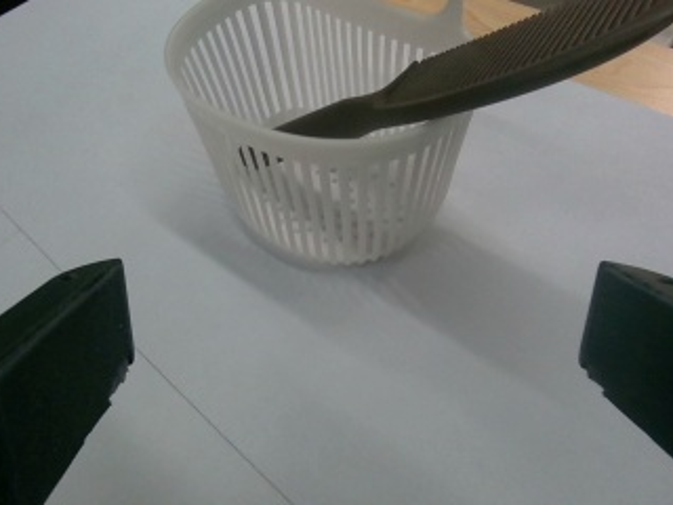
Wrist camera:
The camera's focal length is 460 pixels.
depth at the point at (186, 95)	182 mm
the point at (232, 129) camera distance	174 mm
depth reading for the point at (413, 116)	164 mm
